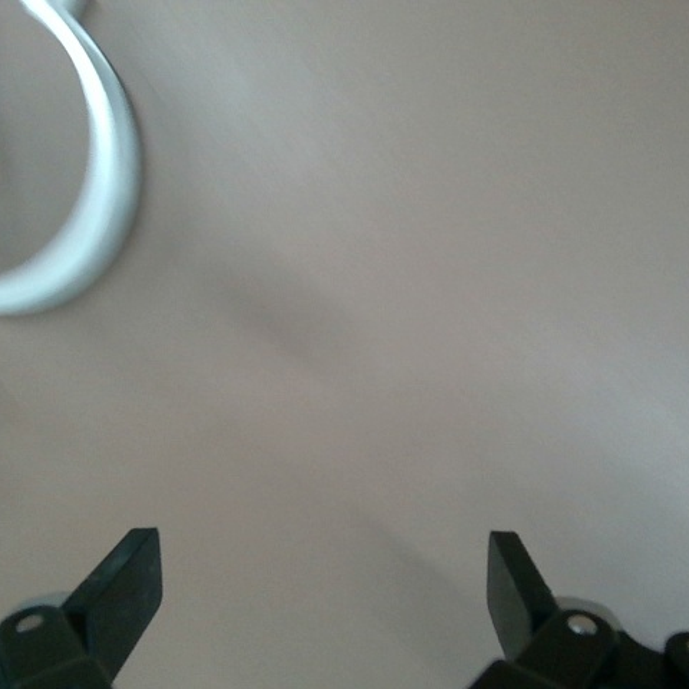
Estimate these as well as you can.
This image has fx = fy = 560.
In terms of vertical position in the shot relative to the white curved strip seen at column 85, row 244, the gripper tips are further down.
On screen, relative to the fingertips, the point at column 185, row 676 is lower.
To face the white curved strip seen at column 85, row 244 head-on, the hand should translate 125 millimetres to the left and 105 millimetres up.
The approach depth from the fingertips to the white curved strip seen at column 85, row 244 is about 119 millimetres.
